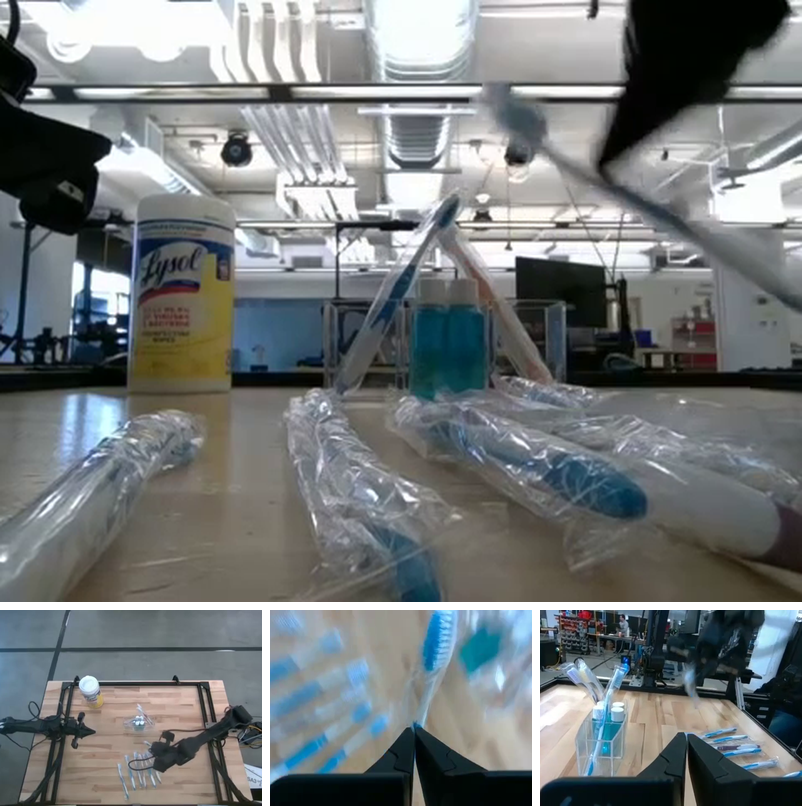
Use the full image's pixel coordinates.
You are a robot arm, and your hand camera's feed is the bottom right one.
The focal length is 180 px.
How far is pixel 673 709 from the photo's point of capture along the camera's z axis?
2.022ft

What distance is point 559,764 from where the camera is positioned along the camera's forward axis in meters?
0.316

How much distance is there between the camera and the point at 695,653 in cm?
40.3

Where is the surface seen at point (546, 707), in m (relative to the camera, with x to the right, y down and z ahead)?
(-0.360, -0.001, 0.504)

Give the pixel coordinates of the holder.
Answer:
(604, 739)

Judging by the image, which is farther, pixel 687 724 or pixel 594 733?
pixel 687 724

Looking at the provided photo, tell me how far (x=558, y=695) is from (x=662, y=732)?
396mm

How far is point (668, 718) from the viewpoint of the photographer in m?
0.548

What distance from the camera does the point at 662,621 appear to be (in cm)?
63.3

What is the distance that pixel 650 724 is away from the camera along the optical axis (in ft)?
1.631

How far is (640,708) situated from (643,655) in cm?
22.9

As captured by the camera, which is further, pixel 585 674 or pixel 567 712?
pixel 567 712

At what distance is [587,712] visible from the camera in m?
0.508

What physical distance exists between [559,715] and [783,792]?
547mm

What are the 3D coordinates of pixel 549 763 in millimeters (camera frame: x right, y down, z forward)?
(-220, 100, 315)

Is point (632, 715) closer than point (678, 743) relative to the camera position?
No

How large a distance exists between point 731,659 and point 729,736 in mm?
203

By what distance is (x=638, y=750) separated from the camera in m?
0.381
